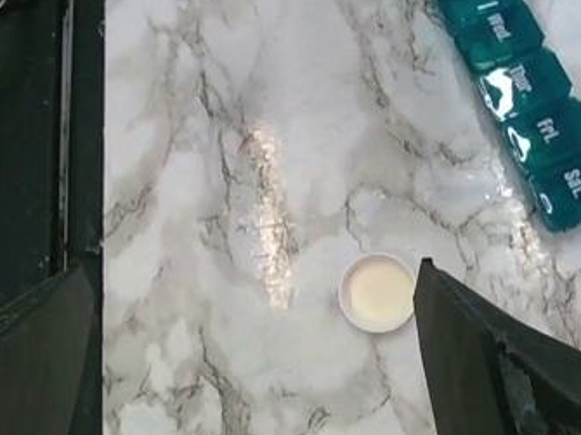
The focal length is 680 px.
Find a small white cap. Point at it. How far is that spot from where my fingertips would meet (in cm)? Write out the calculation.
Where the fingertips would meet: pixel (250, 289), depth ≈ 14.9 cm
Small white cap: pixel (375, 286), depth ≈ 35.3 cm
Forward = object depth - fingertip depth = 35.3 - 14.9 = 20.4 cm
Right of the fingertips ≈ 5.6 cm
Down from the fingertips ≈ 2.6 cm
Total distance = sqrt(forward^2 + right^2 + down^2) = sqrt(20.4^2 + 5.6^2 + 2.6^2) = 21.3 cm
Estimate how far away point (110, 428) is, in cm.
37.6
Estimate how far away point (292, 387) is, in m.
0.354
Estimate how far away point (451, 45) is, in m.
0.370
